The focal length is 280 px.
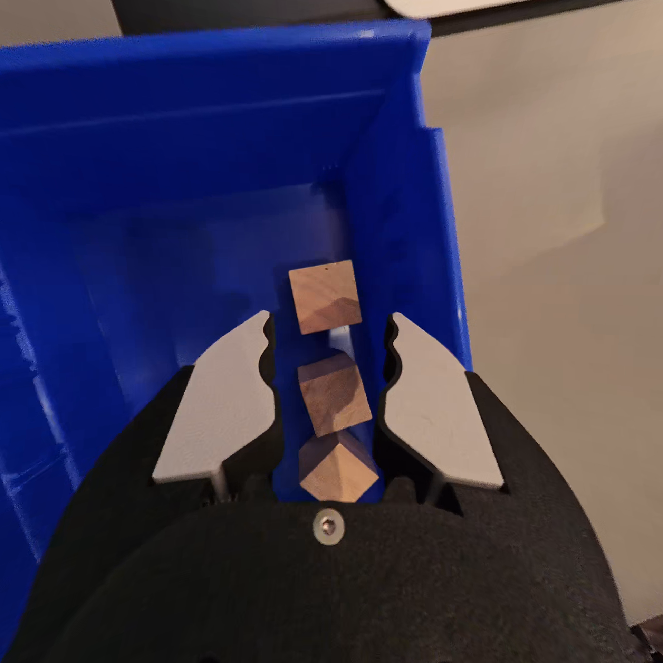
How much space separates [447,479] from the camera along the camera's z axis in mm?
61

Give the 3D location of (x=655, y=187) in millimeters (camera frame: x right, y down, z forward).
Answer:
(270, -120, 231)

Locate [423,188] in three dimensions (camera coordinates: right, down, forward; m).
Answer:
(0.039, -0.060, 0.116)

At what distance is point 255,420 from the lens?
7.3 centimetres

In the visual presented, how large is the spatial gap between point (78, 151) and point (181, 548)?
0.163 meters

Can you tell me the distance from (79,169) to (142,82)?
0.223ft

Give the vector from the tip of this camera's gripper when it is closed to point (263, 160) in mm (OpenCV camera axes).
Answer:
(-37, -89, 13)

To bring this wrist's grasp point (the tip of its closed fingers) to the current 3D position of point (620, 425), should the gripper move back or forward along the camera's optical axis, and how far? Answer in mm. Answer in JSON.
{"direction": "forward", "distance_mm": 114}

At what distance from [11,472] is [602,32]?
45.7 centimetres

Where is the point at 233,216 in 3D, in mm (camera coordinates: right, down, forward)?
(-67, -79, 191)

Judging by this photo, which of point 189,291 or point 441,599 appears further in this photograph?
point 189,291

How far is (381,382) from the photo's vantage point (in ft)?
0.702

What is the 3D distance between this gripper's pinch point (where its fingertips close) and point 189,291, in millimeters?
111

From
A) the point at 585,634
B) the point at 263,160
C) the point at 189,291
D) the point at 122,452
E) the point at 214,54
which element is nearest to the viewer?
the point at 585,634

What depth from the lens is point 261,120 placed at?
0.413ft

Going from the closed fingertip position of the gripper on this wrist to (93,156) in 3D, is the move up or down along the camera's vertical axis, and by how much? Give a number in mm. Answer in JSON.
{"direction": "up", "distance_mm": 72}

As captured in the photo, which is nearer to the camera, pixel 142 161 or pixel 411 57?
pixel 411 57

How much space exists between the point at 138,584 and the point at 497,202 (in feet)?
0.894

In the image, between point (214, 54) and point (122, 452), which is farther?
point (214, 54)

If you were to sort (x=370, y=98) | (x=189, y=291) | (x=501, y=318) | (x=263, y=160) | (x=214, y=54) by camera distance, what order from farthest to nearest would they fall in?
1. (x=501, y=318)
2. (x=189, y=291)
3. (x=263, y=160)
4. (x=370, y=98)
5. (x=214, y=54)

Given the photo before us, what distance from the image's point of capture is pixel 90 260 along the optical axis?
18.1 cm

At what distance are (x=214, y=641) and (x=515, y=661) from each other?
4.0 cm

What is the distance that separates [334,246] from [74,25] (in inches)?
7.91

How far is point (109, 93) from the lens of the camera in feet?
0.323

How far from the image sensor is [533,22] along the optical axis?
202 millimetres

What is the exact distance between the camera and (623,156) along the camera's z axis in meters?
0.224

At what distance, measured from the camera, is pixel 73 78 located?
0.297 feet
